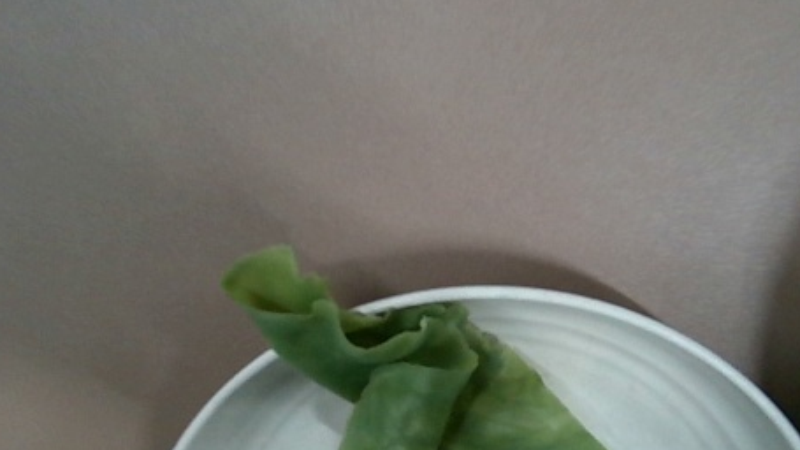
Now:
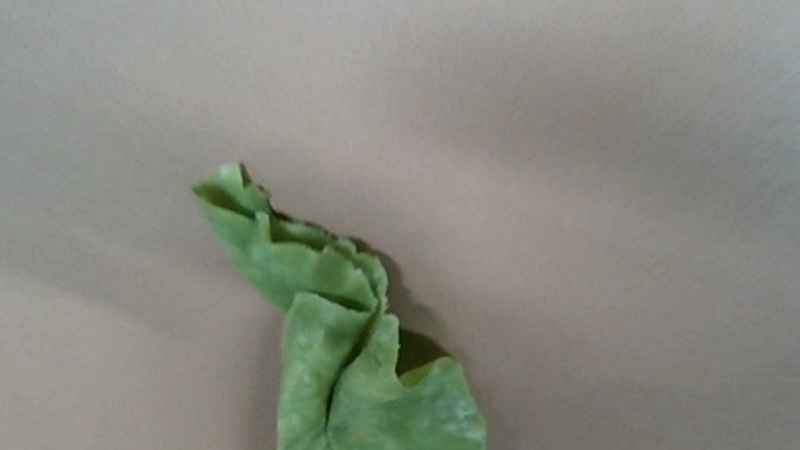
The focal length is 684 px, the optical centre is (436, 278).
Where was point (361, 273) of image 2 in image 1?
moved
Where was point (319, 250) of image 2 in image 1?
moved
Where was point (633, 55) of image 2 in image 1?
out of view
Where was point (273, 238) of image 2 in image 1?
moved
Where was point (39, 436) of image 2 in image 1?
out of view
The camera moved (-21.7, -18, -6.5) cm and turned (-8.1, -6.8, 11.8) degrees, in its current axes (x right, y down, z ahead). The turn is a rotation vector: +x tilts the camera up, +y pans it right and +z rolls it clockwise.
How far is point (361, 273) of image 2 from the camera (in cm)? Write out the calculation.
In image 1: it moved, so can't triangulate
Estimated depth ≈ 20.8 cm
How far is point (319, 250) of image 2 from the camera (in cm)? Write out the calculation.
In image 1: it moved, so can't triangulate
Estimated depth ≈ 21.2 cm
